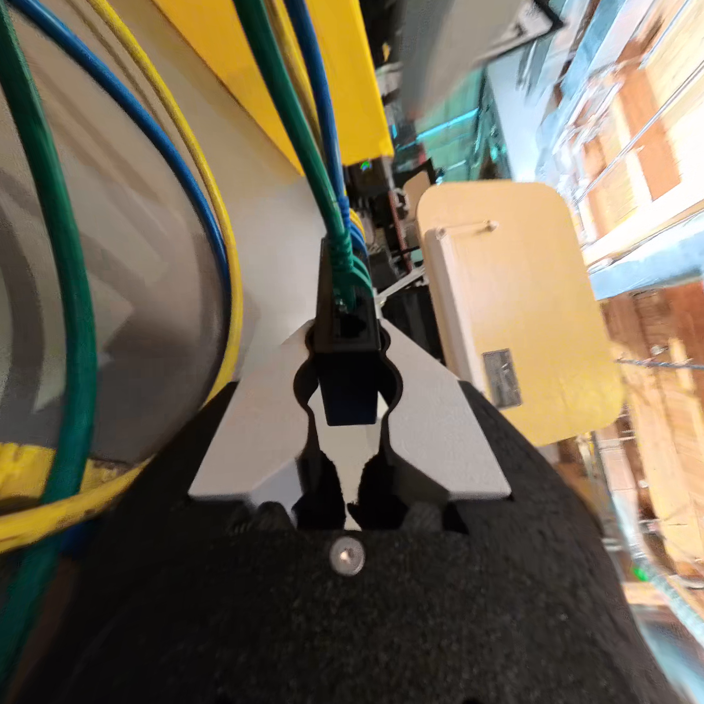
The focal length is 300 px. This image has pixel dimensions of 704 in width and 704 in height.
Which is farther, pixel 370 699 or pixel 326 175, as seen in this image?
pixel 326 175

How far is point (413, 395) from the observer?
0.09 metres

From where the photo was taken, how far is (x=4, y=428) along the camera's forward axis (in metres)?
0.07

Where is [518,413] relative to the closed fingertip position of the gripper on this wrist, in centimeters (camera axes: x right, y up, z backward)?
(19.9, -8.8, -20.0)

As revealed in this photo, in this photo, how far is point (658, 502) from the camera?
4.20 meters

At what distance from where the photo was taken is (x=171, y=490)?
0.06m

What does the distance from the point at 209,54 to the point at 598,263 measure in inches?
199.44

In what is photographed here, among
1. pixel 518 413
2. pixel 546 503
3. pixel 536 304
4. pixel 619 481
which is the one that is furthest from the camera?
pixel 619 481

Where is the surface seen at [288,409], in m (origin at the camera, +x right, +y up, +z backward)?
(-0.018, -0.016, -0.084)

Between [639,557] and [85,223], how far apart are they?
22.250ft

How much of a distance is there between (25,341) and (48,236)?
3.5 centimetres

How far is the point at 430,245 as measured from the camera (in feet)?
1.14

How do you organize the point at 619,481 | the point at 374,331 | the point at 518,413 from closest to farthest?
the point at 374,331, the point at 518,413, the point at 619,481

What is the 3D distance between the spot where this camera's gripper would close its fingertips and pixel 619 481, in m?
6.33

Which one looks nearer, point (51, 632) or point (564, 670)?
point (564, 670)

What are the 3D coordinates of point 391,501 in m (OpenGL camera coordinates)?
(0.030, -0.113, -0.224)

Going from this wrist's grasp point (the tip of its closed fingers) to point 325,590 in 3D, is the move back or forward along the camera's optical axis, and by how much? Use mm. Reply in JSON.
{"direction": "back", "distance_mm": 107}

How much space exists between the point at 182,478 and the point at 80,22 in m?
0.18

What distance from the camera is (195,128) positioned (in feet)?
0.57

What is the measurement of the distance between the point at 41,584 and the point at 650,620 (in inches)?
273.28

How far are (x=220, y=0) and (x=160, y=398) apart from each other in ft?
0.71

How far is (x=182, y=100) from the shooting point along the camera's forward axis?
0.17m

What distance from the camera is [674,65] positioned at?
2.85 m

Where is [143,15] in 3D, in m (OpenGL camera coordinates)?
(-0.108, 0.174, -0.153)

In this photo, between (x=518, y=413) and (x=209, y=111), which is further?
(x=518, y=413)

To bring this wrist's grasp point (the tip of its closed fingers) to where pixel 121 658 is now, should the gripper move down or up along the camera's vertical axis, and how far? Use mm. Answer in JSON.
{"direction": "down", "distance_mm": 56}

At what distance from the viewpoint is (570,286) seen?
1.291ft
